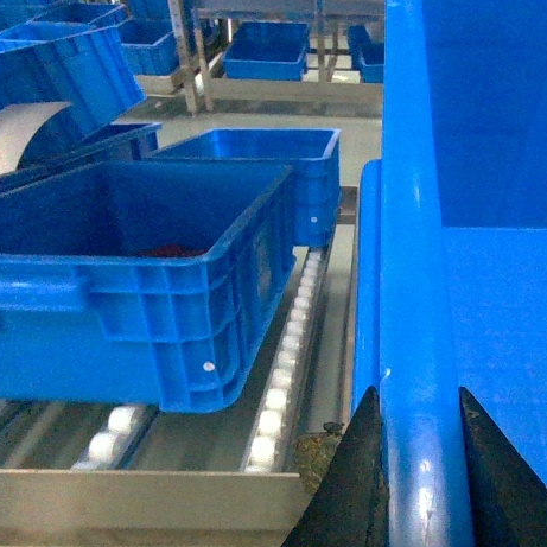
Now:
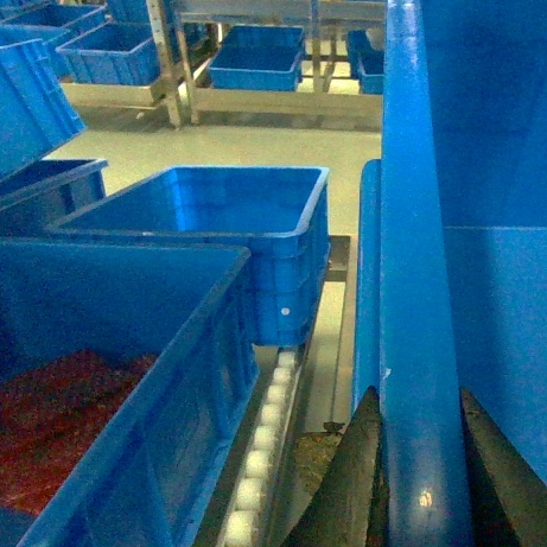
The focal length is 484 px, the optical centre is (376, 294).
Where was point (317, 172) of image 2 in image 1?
[330, 132]
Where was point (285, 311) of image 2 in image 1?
[314, 219]
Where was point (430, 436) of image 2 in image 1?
moved
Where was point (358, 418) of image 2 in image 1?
on the gripper
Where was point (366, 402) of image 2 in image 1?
on the gripper
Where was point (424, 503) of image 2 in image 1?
moved
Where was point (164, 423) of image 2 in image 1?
[256, 240]
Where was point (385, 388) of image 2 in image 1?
on the gripper
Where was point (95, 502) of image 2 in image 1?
[237, 248]
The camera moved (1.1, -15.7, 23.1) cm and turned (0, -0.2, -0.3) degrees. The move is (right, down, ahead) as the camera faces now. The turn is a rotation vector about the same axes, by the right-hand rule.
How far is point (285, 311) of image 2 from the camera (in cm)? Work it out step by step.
Match in image 1: (314, 219)
Lens distortion: small
Corrected for the turn = (314, 219) rotated by (0, 0.2, 0.3) degrees = (316, 219)
Shift in y = 219 - 311 = -92 px
Pixels from centre = 219 - 294 = -75 px
Depth = (focal length * move down - pixels from centre * move ahead) / shift = (484 * (-15.7) - (-75) * 23.1) / (-92) = (-7598.8 - (-1732.5)) / (-92) = -5866.3 / (-92) = 63.8 cm
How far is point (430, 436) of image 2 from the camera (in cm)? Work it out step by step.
Match in image 1: it moved, so can't triangulate
Depth ≈ 8.3 cm
